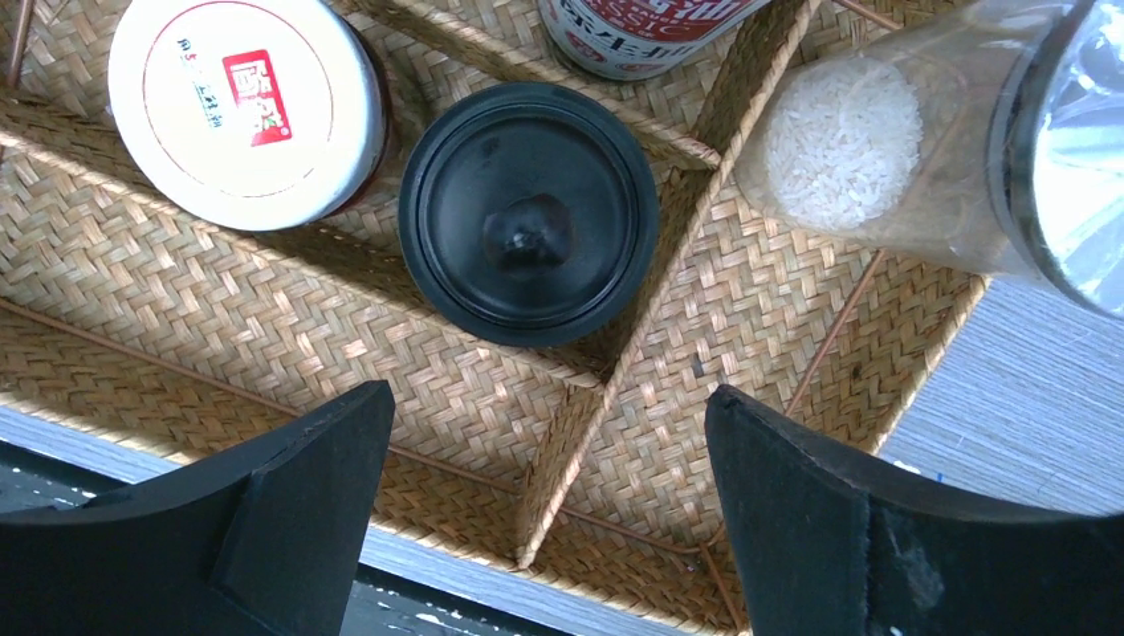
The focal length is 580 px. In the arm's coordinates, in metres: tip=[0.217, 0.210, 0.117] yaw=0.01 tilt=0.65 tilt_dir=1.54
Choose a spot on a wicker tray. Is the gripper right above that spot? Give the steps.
Wicker tray: at (188, 327)
Where the gripper would land: (540, 346)
Error right in the picture ~ -0.151 m
Error up in the picture ~ -0.005 m, ignoring height (the point only appears above the landing spot because of the viewpoint)
Picture right, in the arm's axes = (cos(yaw), sin(yaw)) = (cos(0.01), sin(0.01)) = (1.000, 0.010)
Picture up, in the arm's axes = (-sin(yaw), cos(yaw)) = (-0.010, 1.000)
Move = error right * picture right + error up * picture up = -0.151 * (1.000, 0.010) + (-0.005) * (-0.010, 1.000) = (-0.151, -0.007) m
New position = tip + move = (0.217, 0.210) + (-0.151, -0.007) = (0.066, 0.203) m
Length of the move = sqrt((-0.151)**2 + (-0.007)**2) = 0.151 m
Lined up (within 0.02 m)? 0.151 >= 0.02, so no
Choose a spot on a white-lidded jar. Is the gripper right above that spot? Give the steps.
White-lidded jar: at (247, 92)
Where the gripper would land: (540, 346)
Error right in the picture ~ -0.070 m
Error up in the picture ~ 0.075 m
Picture right, in the arm's axes = (cos(yaw), sin(yaw)) = (cos(0.01), sin(0.01)) = (1.000, 0.010)
Picture up, in the arm's axes = (-sin(yaw), cos(yaw)) = (-0.010, 1.000)
Move = error right * picture right + error up * picture up = -0.070 * (1.000, 0.010) + 0.075 * (-0.010, 1.000) = (-0.071, 0.074) m
New position = tip + move = (0.217, 0.210) + (-0.071, 0.074) = (0.146, 0.284) m
Length of the move = sqrt((-0.071)**2 + 0.074**2) = 0.103 m
Lined up (within 0.02 m)? 0.103 >= 0.02, so no
